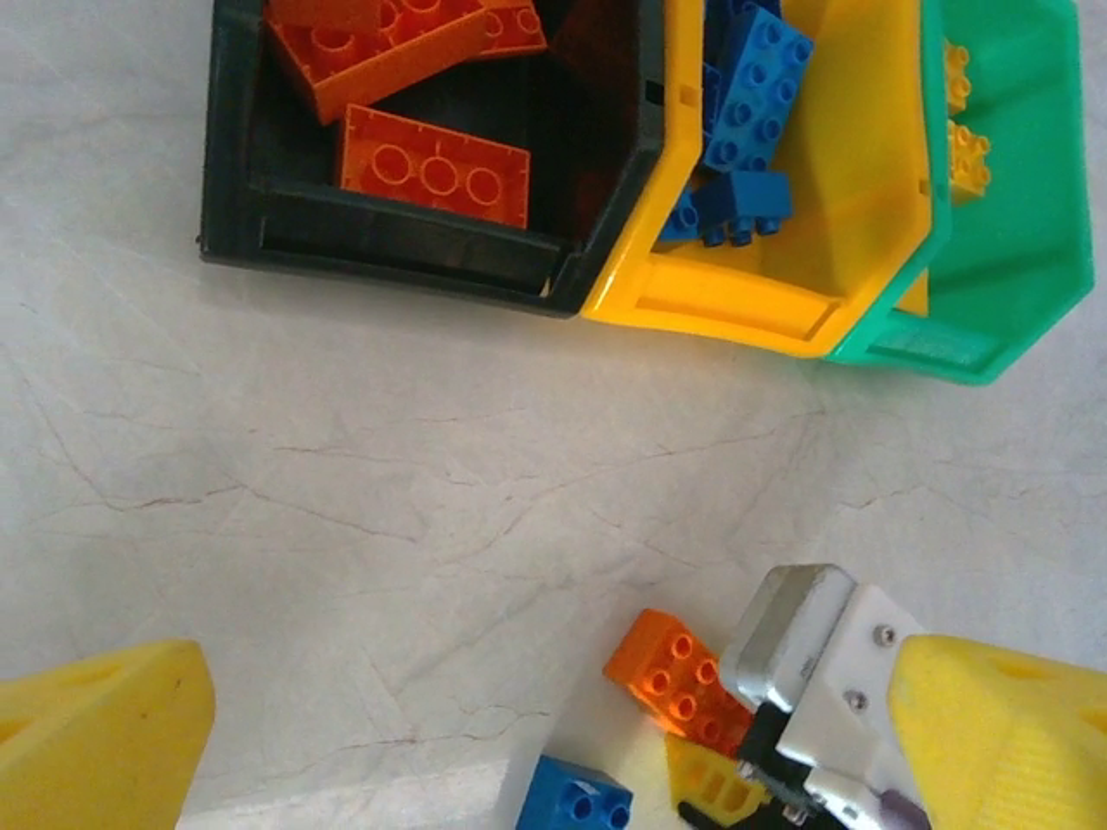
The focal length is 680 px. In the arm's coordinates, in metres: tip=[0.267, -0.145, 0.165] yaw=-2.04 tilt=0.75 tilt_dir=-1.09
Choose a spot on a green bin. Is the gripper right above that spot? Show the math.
Green bin: at (1021, 260)
Where the gripper would land: (329, 580)
Offset right in the image ≈ 0.306 m
Offset up in the image ≈ 0.139 m
Image right, in the arm's axes = (cos(yaw), sin(yaw)) = (cos(-2.04), sin(-2.04)) = (-0.452, -0.892)
Image up, in the arm's axes = (-sin(yaw), cos(yaw)) = (0.892, -0.452)
Move = offset right * image right + offset up * image up = 0.306 * (-0.452, -0.892) + 0.139 * (0.892, -0.452) = (-0.014, -0.336) m
Target = tip + move = (0.267, -0.145) + (-0.014, -0.336) = (0.253, -0.481) m
Length of the move = sqrt((-0.014)^2 + (-0.336)^2) = 0.336 m
Lined up (within 0.02 m)? 0.336 >= 0.02, so no
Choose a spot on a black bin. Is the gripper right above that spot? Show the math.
Black bin: at (400, 248)
Where the gripper would land: (329, 580)
Offset right in the image ≈ 0.008 m
Offset up in the image ≈ 0.099 m
Image right, in the arm's axes = (cos(yaw), sin(yaw)) = (cos(-2.04), sin(-2.04)) = (-0.452, -0.892)
Image up, in the arm's axes = (-sin(yaw), cos(yaw)) = (0.892, -0.452)
Move = offset right * image right + offset up * image up = 0.008 * (-0.452, -0.892) + 0.099 * (0.892, -0.452) = (0.085, -0.052) m
Target = tip + move = (0.267, -0.145) + (0.085, -0.052) = (0.352, -0.197) m
Length of the move = sqrt(0.085^2 + (-0.052)^2) = 0.100 m
Lined up (within 0.02 m)? 0.100 >= 0.02, so no
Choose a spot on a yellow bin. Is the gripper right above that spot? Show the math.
Yellow bin: at (727, 303)
Where the gripper would land: (329, 580)
Offset right in the image ≈ 0.130 m
Offset up in the image ≈ 0.097 m
Image right, in the arm's axes = (cos(yaw), sin(yaw)) = (cos(-2.04), sin(-2.04)) = (-0.452, -0.892)
Image up, in the arm's axes = (-sin(yaw), cos(yaw)) = (0.892, -0.452)
Move = offset right * image right + offset up * image up = 0.130 * (-0.452, -0.892) + 0.097 * (0.892, -0.452) = (0.028, -0.160) m
Target = tip + move = (0.267, -0.145) + (0.028, -0.160) = (0.295, -0.305) m
Length of the move = sqrt(0.028^2 + (-0.160)^2) = 0.162 m
Lined up (within 0.02 m)? 0.162 >= 0.02, so no
